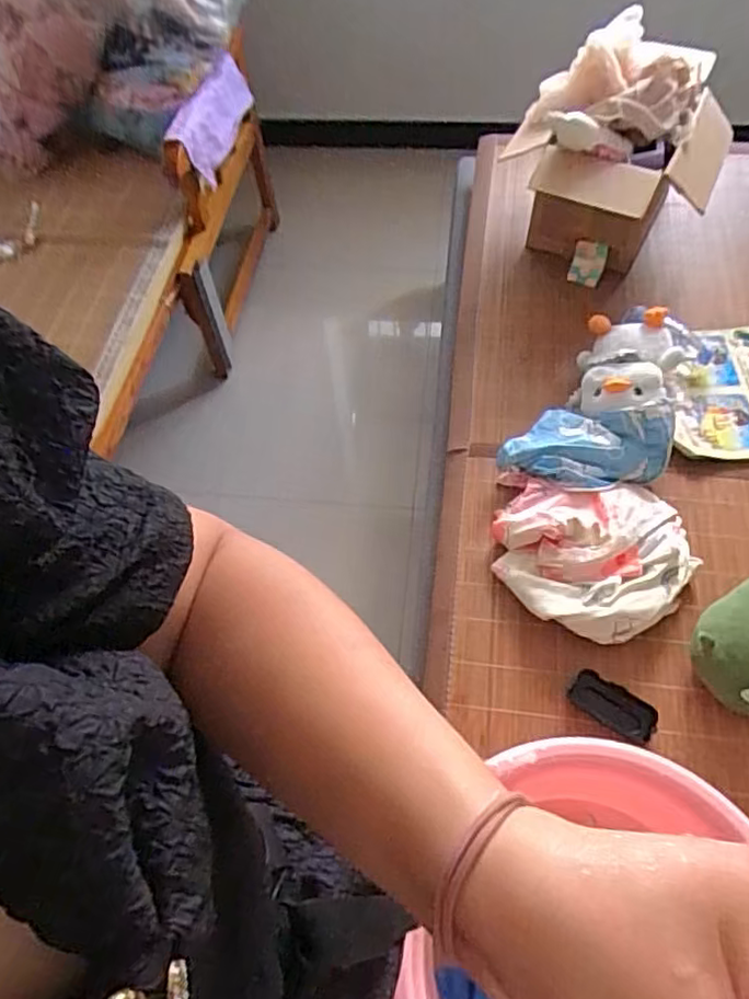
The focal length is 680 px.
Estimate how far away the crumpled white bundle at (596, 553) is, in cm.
98.2
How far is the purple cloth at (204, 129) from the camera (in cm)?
157.1
